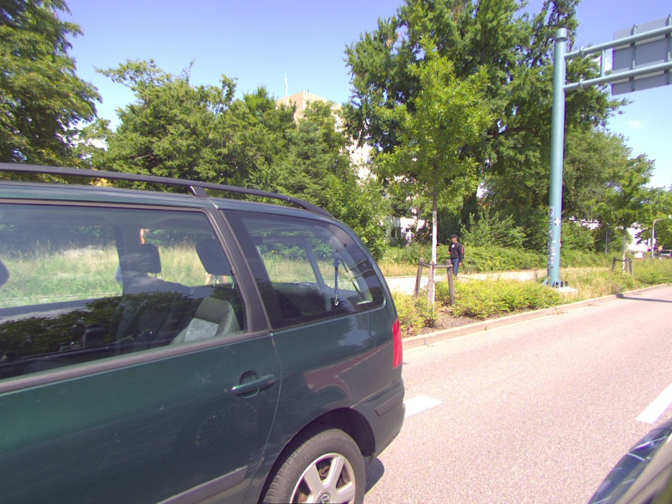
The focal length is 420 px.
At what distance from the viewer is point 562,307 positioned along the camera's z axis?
1073 cm

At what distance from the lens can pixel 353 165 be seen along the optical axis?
19.0 meters

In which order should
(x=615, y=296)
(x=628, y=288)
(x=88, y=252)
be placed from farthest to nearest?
(x=628, y=288) → (x=615, y=296) → (x=88, y=252)

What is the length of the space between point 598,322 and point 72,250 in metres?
10.1

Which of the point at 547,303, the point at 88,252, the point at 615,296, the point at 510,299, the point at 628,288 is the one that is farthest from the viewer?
the point at 628,288

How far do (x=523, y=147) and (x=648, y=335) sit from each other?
18231 millimetres

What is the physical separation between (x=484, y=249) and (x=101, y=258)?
22014 mm

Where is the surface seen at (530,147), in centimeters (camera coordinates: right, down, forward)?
(1064, -557, 2383)

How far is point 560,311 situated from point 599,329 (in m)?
2.32

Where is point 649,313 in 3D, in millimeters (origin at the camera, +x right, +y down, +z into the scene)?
(7343, 1397, 10446)

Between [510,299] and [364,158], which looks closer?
[364,158]

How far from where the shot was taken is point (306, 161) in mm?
20207

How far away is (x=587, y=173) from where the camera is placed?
114 feet

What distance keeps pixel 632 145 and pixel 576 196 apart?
2010cm

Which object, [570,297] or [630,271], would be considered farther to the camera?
[630,271]

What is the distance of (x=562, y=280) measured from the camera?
43.4 feet

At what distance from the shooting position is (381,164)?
8.38m

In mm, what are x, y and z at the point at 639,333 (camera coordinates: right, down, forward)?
(5418, 1411, 7943)

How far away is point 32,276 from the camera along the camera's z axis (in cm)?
130

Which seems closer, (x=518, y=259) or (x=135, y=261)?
(x=135, y=261)

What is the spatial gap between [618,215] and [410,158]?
14.0 meters

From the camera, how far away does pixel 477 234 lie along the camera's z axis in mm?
23095

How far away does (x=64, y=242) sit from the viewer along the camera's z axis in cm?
137
